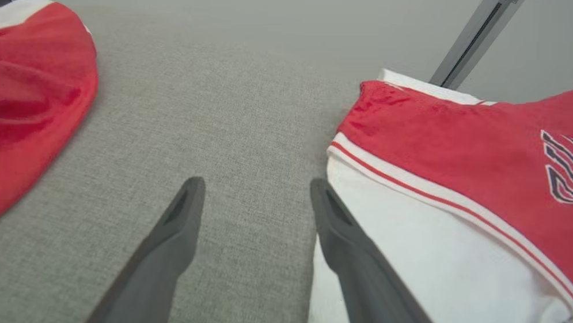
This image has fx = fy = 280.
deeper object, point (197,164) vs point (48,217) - point (197,164)
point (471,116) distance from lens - 0.21 m
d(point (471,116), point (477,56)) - 0.50 m
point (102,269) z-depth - 0.11 m
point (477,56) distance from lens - 0.60 m
